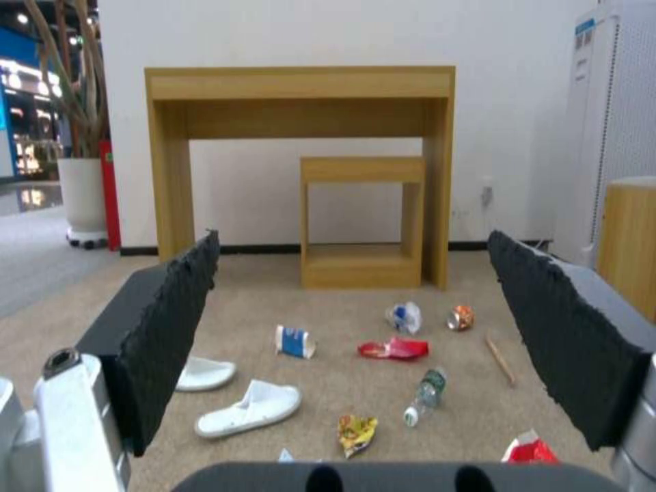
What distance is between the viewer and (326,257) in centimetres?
171.2

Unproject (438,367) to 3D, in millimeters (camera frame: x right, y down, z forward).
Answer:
(339, 285, 1024)

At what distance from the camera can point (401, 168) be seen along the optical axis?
5.085ft

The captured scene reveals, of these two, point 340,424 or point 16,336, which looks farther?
point 16,336

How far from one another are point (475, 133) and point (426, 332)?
51.77 inches

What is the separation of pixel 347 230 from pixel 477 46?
1170 mm

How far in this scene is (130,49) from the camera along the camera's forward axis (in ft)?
6.52

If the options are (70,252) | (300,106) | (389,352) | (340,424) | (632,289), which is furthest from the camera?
(70,252)

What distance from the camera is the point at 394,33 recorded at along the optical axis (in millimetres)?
2006

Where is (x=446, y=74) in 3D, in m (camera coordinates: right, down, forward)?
(0.522, -0.567, 1.463)

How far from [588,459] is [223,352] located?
1001mm

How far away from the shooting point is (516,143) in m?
2.13

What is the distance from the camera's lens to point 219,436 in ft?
2.54

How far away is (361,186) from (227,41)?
105.2 centimetres

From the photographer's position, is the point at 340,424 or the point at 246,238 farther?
the point at 246,238

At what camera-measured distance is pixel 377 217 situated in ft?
7.02

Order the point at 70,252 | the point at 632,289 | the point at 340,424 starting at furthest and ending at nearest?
the point at 70,252 → the point at 632,289 → the point at 340,424

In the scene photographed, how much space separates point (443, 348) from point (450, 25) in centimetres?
158.1

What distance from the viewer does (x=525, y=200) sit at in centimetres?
218.7

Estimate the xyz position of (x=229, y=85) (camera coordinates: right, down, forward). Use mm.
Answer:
(-432, -525, 1445)

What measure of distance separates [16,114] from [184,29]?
6841 millimetres

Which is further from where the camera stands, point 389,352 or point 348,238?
point 348,238

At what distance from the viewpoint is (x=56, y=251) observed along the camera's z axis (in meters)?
2.25
